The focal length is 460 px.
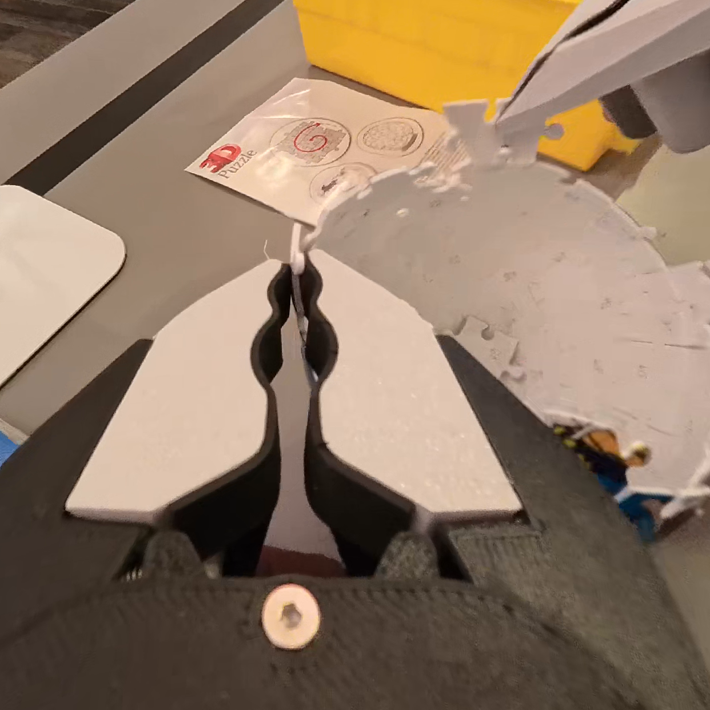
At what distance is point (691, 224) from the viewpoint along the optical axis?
30.2cm

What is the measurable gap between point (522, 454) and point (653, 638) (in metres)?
0.024

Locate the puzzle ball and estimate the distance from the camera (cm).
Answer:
(517,284), 18.5 cm

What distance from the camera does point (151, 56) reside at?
1.381 feet

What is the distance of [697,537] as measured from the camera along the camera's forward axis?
22.1 cm

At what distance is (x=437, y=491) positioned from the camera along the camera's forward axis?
0.071 metres

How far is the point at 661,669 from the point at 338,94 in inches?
16.32

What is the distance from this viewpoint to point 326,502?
0.076 meters

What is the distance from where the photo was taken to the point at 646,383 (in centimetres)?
16.0

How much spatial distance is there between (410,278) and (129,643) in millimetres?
155

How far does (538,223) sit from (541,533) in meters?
0.138

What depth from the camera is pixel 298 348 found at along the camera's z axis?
26.0 centimetres

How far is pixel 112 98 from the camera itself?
1.267 feet

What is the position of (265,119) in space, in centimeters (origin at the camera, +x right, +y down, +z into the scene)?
(-7.9, -20.4, 36.4)

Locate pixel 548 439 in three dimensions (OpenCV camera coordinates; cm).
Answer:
(2.9, 1.2, 8.0)
